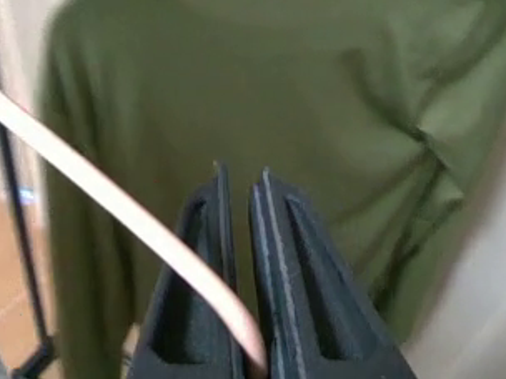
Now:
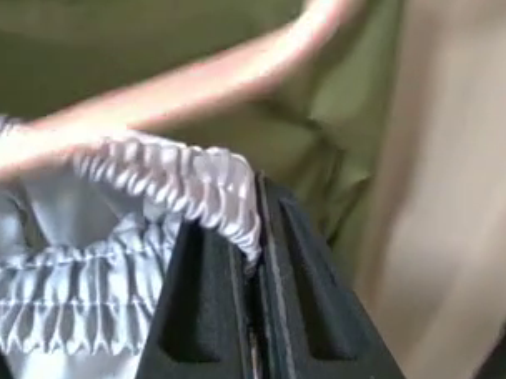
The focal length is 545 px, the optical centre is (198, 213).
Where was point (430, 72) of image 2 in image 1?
out of view
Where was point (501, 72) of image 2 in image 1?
out of view
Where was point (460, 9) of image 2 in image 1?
out of view
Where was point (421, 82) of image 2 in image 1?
out of view
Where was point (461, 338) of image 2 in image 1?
out of view
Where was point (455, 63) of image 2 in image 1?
out of view
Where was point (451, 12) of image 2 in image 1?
out of view
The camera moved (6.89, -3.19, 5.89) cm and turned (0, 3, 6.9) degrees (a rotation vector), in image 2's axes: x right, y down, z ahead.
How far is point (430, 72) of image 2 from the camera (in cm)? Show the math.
Same point in image 1: out of view, so can't triangulate
Depth ≈ 49.1 cm
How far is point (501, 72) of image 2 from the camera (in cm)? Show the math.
Same point in image 1: out of view, so can't triangulate
Depth ≈ 46.8 cm
